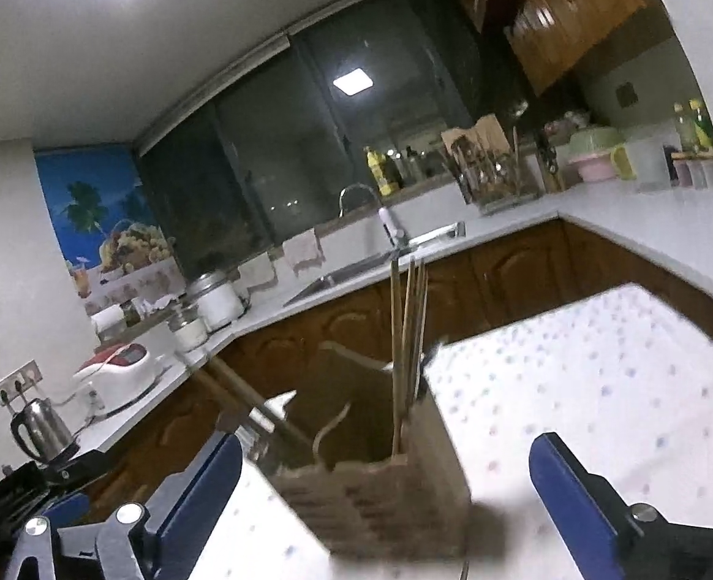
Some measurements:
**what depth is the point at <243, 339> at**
1.62 meters

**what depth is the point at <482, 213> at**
1.61 meters

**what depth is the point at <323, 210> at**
2.11 meters

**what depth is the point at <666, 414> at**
0.25 meters

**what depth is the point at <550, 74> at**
1.22 meters

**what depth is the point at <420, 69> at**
1.78 meters

